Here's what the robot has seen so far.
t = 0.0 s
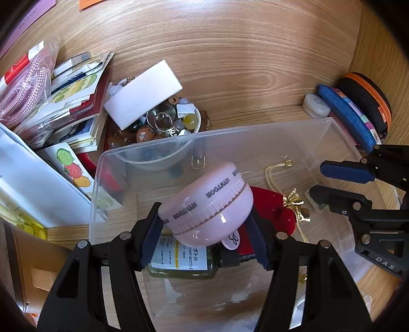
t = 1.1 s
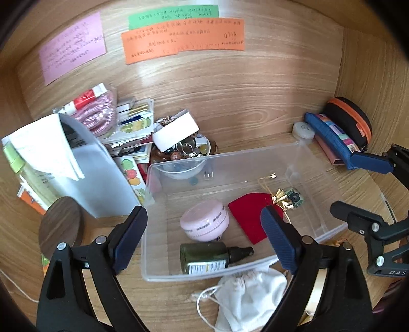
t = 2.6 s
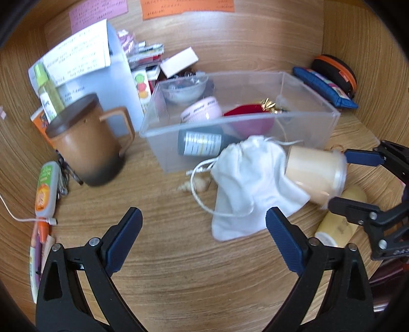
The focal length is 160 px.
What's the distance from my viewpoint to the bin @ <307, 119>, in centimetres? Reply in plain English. Measured from the camera, the bin @ <307, 119> is 15.6 cm away.
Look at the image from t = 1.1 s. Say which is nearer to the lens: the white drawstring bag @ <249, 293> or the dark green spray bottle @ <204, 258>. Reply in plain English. Between the white drawstring bag @ <249, 293> and the dark green spray bottle @ <204, 258>, the one more in the foreground is the white drawstring bag.
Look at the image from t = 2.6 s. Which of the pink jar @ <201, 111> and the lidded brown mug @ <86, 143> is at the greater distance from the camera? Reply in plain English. Between the pink jar @ <201, 111> and the lidded brown mug @ <86, 143>, the one lying at greater depth is the pink jar.
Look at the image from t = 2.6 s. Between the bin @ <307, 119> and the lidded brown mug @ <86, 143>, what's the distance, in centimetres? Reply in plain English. The real-world distance between the bin @ <307, 119> and the lidded brown mug @ <86, 143> is approximately 26.7 cm.
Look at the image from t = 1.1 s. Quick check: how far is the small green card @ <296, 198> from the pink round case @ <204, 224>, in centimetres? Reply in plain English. Going straight from the small green card @ <296, 198> to the pink round case @ <204, 224> covers 16.3 cm.
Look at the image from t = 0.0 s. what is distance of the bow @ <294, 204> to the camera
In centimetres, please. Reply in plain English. The depth of the bow @ <294, 204> is 13.4 cm.
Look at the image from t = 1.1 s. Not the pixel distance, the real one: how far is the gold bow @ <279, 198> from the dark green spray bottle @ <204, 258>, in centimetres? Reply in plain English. The direct distance between the gold bow @ <279, 198> and the dark green spray bottle @ <204, 258> works out to 13.5 cm.
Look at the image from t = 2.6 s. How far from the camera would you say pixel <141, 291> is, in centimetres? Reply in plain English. The distance from the camera to pixel <141, 291> is 10.9 cm.
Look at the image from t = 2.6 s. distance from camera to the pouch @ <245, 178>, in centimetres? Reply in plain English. The pouch @ <245, 178> has a depth from the camera of 13.1 cm.
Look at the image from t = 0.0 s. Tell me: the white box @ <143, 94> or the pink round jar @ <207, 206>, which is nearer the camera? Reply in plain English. Of the white box @ <143, 94> and the pink round jar @ <207, 206>, the camera is closer to the pink round jar.
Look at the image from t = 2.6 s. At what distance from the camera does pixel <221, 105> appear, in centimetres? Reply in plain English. The estimated depth of pixel <221, 105> from the camera is 30.6 cm.
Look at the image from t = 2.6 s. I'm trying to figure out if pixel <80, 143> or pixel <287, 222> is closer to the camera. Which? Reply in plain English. Weighing pixel <80, 143> against pixel <287, 222> for camera distance, the nearer is pixel <287, 222>.
